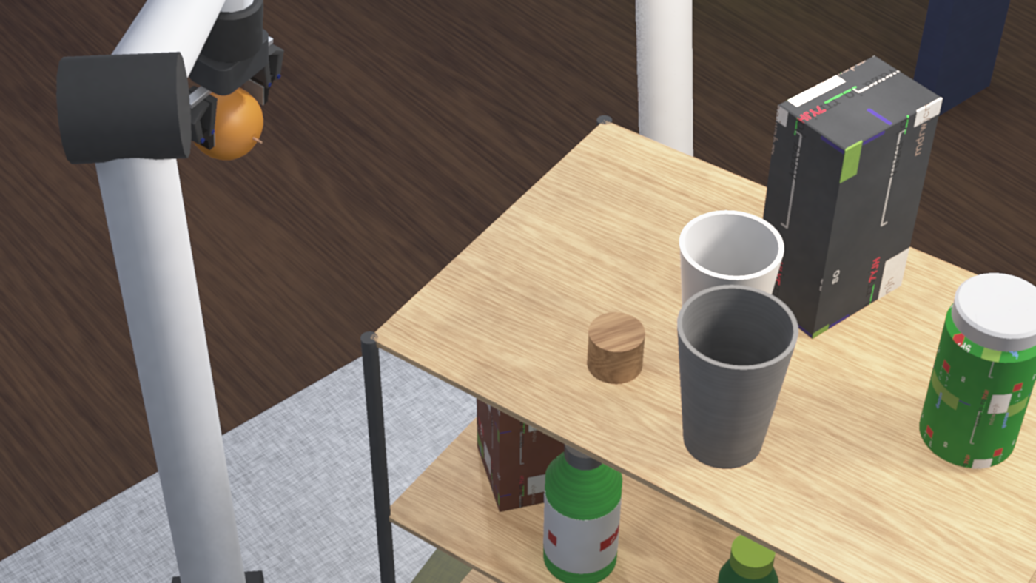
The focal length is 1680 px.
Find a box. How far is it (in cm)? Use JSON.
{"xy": [847, 189], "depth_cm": 109.0}
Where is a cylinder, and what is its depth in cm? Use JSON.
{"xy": [616, 348], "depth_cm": 112.5}
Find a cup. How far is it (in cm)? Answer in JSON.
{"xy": [727, 392], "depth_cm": 102.8}
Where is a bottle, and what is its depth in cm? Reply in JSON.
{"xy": [581, 518], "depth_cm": 120.3}
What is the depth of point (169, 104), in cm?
97.1
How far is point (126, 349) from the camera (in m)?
2.609
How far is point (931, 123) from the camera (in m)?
1.111
